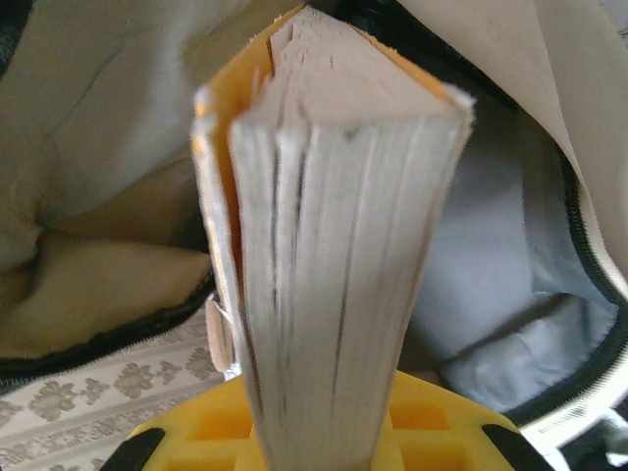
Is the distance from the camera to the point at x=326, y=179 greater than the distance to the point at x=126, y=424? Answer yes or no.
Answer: no
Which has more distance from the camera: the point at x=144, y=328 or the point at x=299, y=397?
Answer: the point at x=144, y=328
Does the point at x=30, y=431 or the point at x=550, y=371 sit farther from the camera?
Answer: the point at x=30, y=431
